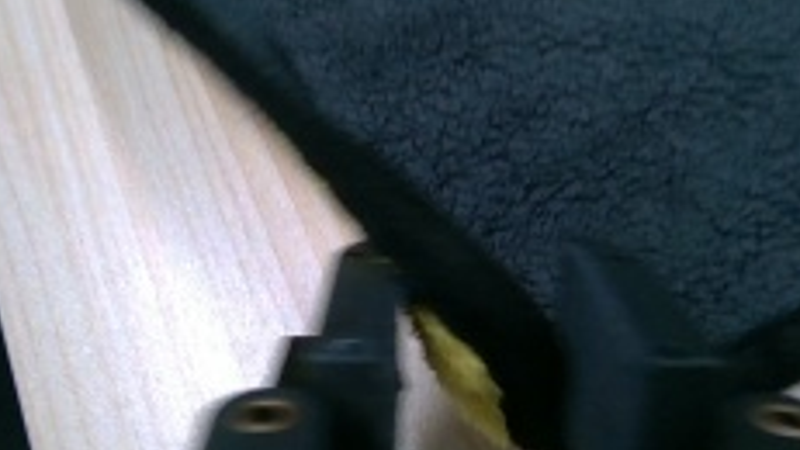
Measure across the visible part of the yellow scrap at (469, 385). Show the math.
Physical size ≈ 2.1 cm
Endpoints: (421, 307), (509, 448)
Size in pixels = sqrt((509 - 421)^2 + (448 - 307)^2) = 166 px
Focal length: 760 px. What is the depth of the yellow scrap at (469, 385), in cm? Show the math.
Depth = focal length * physical size / size in pixels = 760 * 2.1 / 166 = 9.6 cm
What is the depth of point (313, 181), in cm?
12.9
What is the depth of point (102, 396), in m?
0.13
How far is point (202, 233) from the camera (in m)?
0.14
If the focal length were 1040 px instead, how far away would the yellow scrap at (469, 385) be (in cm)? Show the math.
Depth = focal length * physical size / size in pixels = 1040 * 2.1 / 166 = 13.2 cm
